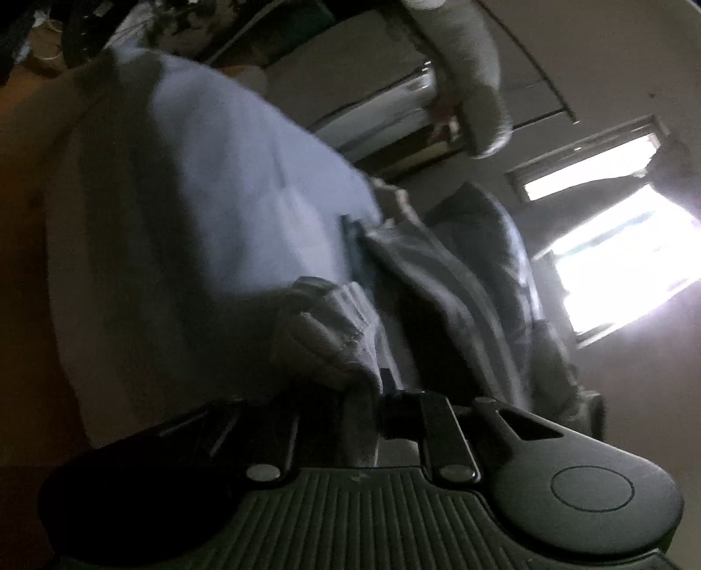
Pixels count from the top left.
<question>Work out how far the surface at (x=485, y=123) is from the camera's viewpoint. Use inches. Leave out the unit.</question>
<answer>33.1</answer>
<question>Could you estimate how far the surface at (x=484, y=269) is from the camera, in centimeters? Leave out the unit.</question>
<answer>85.9</answer>
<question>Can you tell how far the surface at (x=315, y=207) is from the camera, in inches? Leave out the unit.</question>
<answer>11.4</answer>
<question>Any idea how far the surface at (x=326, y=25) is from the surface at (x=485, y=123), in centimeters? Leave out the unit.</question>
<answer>58.3</answer>
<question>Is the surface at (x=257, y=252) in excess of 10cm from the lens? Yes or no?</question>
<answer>Yes.</answer>
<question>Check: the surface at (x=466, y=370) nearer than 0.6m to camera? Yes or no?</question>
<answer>Yes.</answer>
